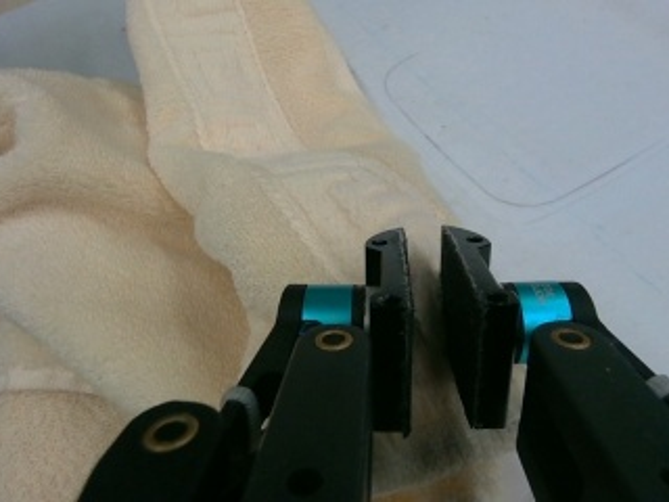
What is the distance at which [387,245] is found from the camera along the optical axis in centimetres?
10.0

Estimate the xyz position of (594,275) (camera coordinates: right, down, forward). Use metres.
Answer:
(0.111, 0.010, 0.184)

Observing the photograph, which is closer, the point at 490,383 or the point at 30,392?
the point at 490,383

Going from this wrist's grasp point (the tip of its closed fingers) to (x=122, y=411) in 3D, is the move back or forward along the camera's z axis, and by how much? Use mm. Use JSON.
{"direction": "forward", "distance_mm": 32}

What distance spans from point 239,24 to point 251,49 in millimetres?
16

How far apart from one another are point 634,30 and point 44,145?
32.1 cm

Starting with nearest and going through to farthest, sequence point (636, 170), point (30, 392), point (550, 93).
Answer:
point (30, 392), point (636, 170), point (550, 93)

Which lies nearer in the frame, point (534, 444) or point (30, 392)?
point (534, 444)

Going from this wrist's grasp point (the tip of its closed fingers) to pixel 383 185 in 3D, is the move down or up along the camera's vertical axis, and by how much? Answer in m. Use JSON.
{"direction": "up", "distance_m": 0.030}

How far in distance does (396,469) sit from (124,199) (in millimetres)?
143

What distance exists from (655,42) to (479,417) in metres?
0.285

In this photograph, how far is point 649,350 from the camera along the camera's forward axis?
0.162m

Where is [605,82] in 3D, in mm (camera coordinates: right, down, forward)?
(154, -96, 244)

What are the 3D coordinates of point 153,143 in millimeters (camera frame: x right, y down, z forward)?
(-74, -45, 195)

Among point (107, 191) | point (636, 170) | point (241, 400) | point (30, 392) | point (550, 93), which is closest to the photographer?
point (241, 400)

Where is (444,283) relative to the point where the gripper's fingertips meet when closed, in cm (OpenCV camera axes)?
(0.9, 0.2, 0.4)

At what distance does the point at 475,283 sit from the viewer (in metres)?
0.082

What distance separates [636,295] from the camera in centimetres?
17.5

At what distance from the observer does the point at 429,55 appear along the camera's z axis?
0.290 meters

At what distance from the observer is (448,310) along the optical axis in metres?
0.106

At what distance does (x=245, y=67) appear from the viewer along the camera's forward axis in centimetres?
21.4

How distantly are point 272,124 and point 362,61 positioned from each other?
0.125 metres

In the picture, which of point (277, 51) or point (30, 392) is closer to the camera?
point (30, 392)

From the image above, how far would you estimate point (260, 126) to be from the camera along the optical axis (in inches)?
8.05

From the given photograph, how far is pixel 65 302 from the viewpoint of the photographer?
15.7cm

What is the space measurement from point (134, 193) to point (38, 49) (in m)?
0.314

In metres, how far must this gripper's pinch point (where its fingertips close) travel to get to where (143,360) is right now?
0.091
